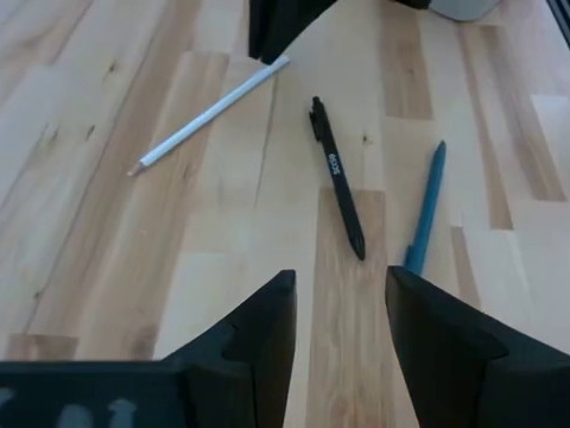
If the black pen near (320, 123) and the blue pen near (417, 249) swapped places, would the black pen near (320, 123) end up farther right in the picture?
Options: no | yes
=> yes
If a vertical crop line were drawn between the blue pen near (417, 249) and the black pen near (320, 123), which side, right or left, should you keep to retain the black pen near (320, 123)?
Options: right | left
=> left
